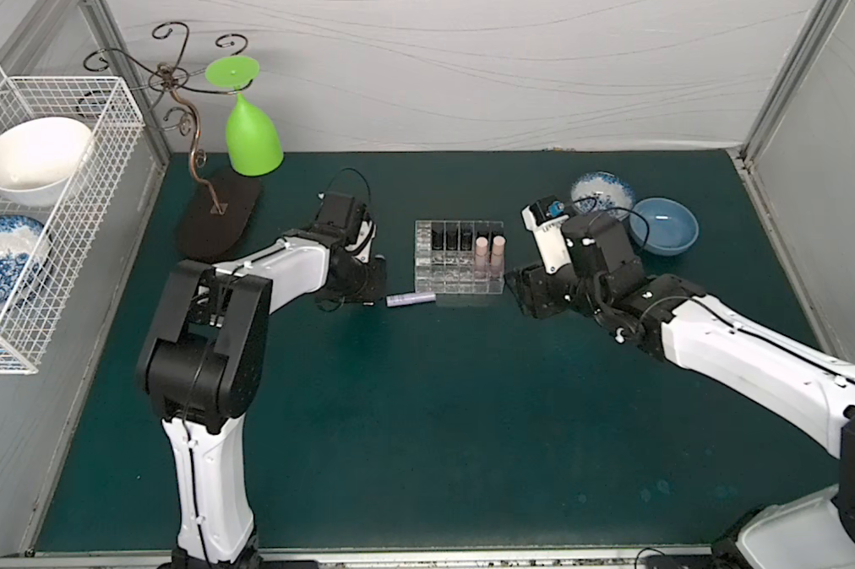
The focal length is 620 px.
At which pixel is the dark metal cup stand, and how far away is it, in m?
(218, 217), 1.114 m
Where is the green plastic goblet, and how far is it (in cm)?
(254, 147), 93.8 cm
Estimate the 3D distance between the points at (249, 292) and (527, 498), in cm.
50.3
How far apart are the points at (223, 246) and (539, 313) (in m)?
0.58
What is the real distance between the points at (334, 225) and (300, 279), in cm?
16.9
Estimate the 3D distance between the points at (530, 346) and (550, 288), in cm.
22.7
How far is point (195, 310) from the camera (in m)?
0.58
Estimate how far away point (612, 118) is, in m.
1.21
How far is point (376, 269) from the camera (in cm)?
92.7
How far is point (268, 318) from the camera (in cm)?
56.6
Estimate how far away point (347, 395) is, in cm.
94.0
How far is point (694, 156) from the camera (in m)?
1.26
